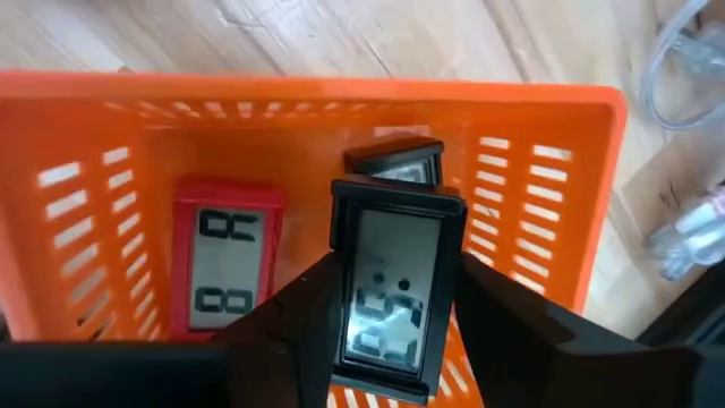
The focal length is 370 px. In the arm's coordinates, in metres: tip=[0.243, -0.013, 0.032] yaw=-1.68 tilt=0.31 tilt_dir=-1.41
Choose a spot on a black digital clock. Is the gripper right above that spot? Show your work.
Black digital clock: pixel (390, 288)
Where the gripper would land: (397, 267)
Error right in the image: about -0.005 m
Error up in the image: about -0.002 m
Image right, in the arm's axes = (cos(yaw), sin(yaw)) = (cos(-1.68), sin(-1.68)) = (-0.109, -0.994)
Image up, in the arm's axes = (-sin(yaw), cos(yaw)) = (0.994, -0.109)
Move = error right * image right + error up * image up = -0.005 * (-0.109, -0.994) + (-0.002) * (0.994, -0.109) = (-0.001, 0.005) m
Target = tip + move = (0.243, -0.013) + (-0.001, 0.005) = (0.242, -0.008) m
Length of the move = sqrt((-0.001)^2 + 0.005^2) = 0.005 m
Lined up (within 0.02 m)? 0.005 < 0.02, so yes
